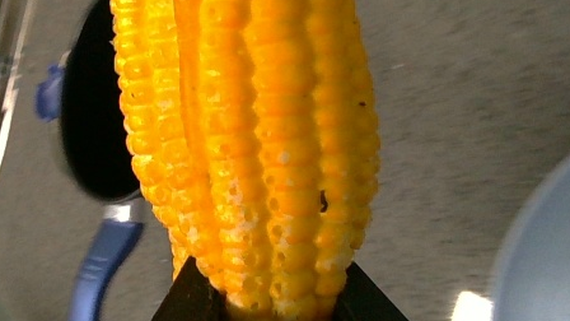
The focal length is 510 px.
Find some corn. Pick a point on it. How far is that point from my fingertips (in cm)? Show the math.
Where the fingertips would meet: pixel (250, 246), depth ≈ 10.0 cm
Corn: pixel (248, 94), depth ≈ 7.3 cm
Forward = object depth − fingertip depth = 7.3 − 10.0 = -2.7 cm
Right of the fingertips ≈ -0.2 cm
Down from the fingertips ≈ -2.8 cm
Distance = √(forward² + right² + down²) = √((-2.7)² + (-0.2)² + (-2.8)²) = 3.9 cm
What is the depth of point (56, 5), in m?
0.67
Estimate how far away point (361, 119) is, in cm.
7.7
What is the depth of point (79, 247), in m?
0.52
